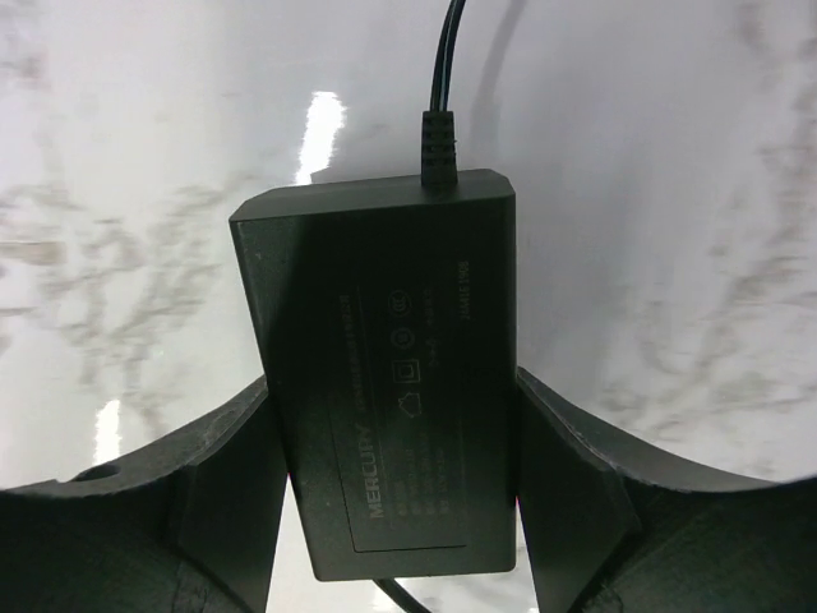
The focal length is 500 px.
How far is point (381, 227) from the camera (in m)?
0.099
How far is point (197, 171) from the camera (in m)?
0.147
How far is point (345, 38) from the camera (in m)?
0.127
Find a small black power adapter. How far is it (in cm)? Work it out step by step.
Pixel: (381, 286)
Endpoints: (268, 383), (514, 369)
Size in pixels = √((514 − 268)² + (383 − 369)²) = 246 px
Real size ≈ 5.6 cm
Depth = focal length × real size ÷ size in pixels = 500 × 5.6 ÷ 246 = 11.4 cm
